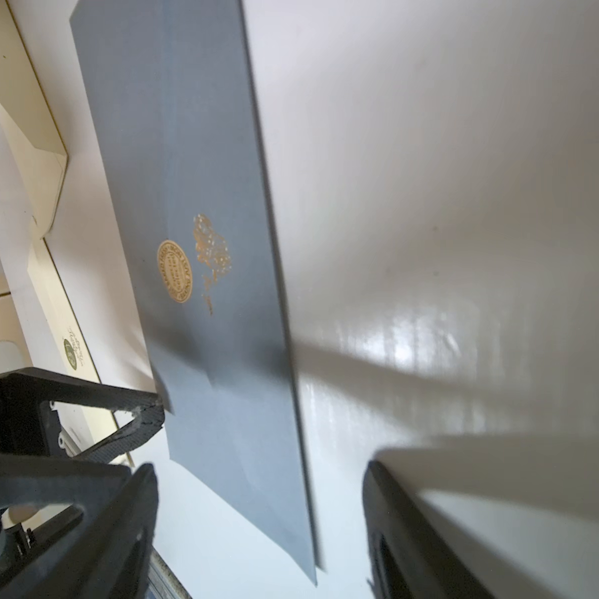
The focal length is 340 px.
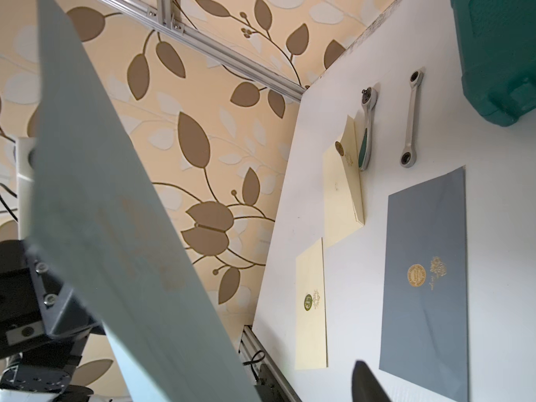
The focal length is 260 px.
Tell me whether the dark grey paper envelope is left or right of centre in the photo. Right.
